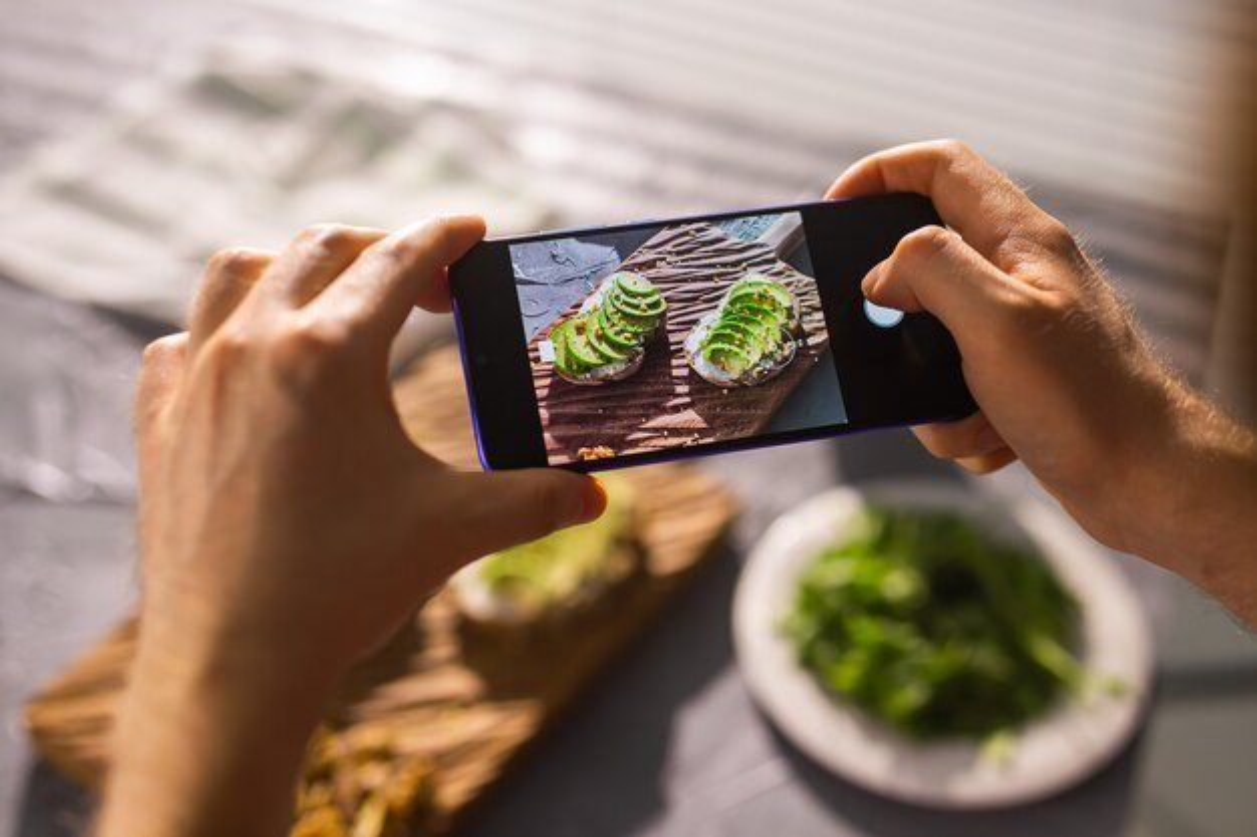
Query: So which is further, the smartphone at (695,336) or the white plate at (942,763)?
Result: the white plate
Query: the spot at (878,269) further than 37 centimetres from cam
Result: yes
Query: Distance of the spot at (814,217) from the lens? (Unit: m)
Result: 0.649 metres
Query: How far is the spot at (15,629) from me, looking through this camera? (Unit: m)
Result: 0.832 metres
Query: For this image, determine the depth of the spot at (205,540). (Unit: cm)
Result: 54.1 centimetres
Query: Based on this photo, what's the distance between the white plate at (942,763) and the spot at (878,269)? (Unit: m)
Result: 0.259 metres
